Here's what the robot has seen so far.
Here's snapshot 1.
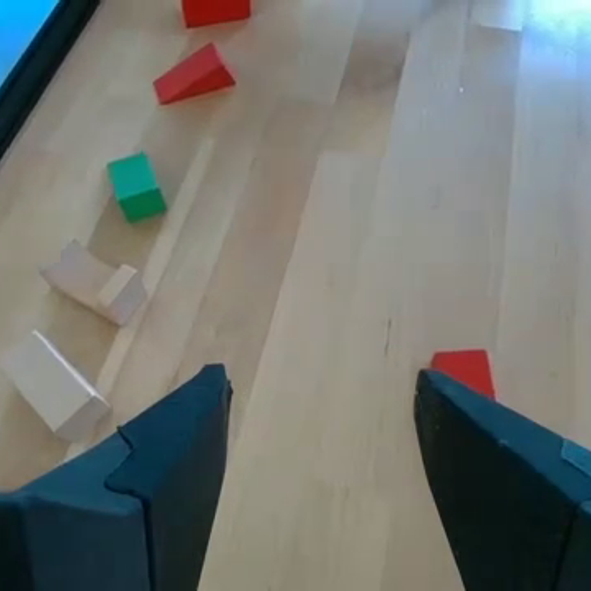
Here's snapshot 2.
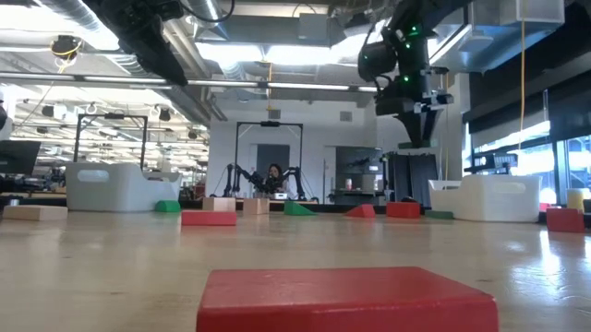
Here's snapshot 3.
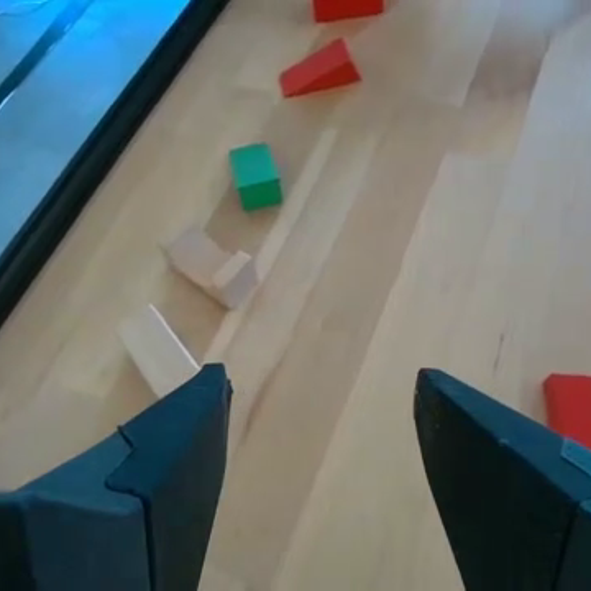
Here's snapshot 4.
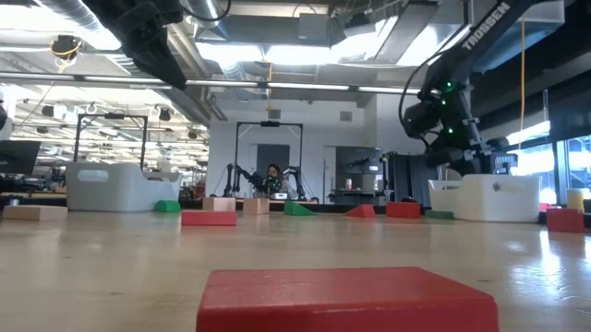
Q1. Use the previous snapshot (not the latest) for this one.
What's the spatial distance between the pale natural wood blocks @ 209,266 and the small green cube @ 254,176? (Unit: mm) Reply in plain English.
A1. Straight line: 76 mm.

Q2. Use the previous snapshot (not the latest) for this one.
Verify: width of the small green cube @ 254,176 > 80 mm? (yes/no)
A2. No.

